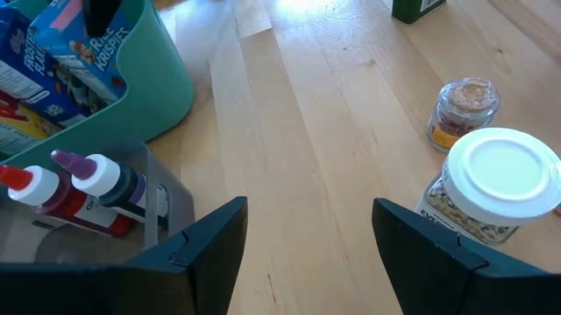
If this photo were flipped vertically, which side would the white-lidded jar near [491, 185] be on, left or right?
(A) left
(B) right
B
If paint floods the photo upward from the bottom, does the small spice jar near [460, 108] stay clear of it longer than the white-lidded jar near [491, 185]?
(A) no
(B) yes
B
Rotating the picture 90 degrees counterclockwise, which would sit farther left, the small spice jar near [460, 108] or the white-lidded jar near [491, 185]?
(A) the small spice jar
(B) the white-lidded jar
A
